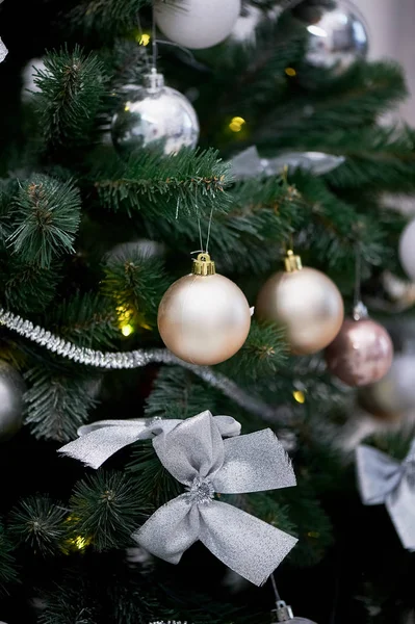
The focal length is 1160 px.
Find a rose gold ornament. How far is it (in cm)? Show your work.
Location: (204, 315)
Endpoints: (203, 254), (205, 364)
Apparent size = sqrt((205 - 203)^2 + (364 - 254)^2) = 110 px
True size ≈ 7.2 cm
Depth = focal length * true size / apparent size = 1160 * 7.2 / 110 = 75.9 cm
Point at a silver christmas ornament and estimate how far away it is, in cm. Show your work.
Location: (155, 119)
Endpoints: (111, 124), (196, 114)
Apparent size = sqrt((196 - 111)^2 + (124 - 114)^2) = 86 px
True size ≈ 6.0 cm
Depth = focal length * true size / apparent size = 1160 * 6.0 / 86 = 80.9 cm
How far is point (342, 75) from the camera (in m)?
1.034
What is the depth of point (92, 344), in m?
0.816
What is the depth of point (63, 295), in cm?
83.5
